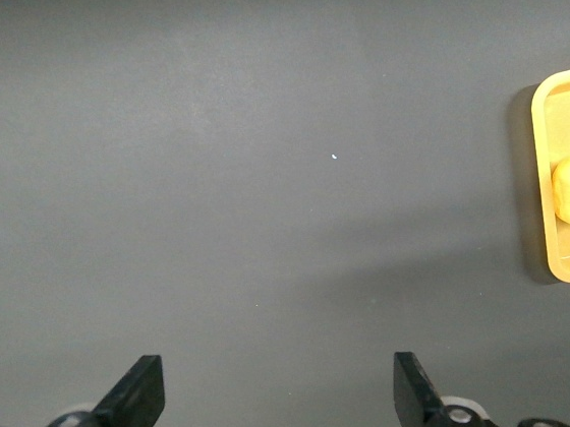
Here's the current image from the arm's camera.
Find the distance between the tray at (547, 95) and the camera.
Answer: Close to 18.1 inches.
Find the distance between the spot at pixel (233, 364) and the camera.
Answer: Close to 22.1 inches.
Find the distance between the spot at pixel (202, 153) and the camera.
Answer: Close to 20.2 inches.
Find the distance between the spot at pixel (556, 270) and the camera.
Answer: Close to 19.3 inches.
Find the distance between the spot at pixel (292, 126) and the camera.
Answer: Close to 19.7 inches.
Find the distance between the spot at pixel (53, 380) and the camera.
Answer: Close to 22.8 inches.
